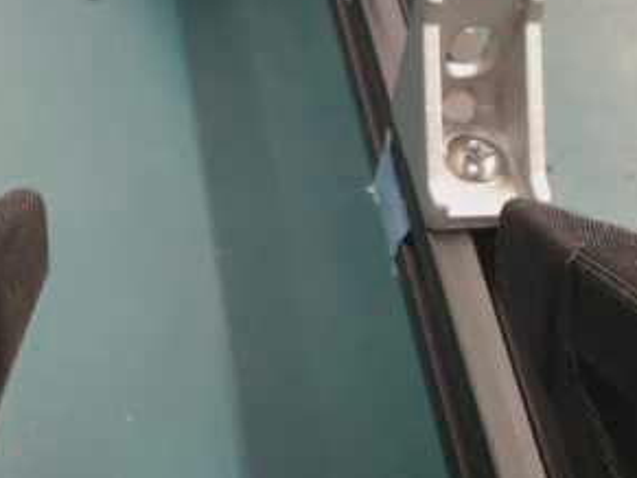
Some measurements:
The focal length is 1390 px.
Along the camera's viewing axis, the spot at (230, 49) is 295 mm out.
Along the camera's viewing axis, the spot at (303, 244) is 259 mm out.
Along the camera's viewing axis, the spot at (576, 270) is 145 mm out.
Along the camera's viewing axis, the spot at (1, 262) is 146 mm out.
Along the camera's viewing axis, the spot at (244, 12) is 304 mm out.
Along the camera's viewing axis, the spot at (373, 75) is 244 mm out.
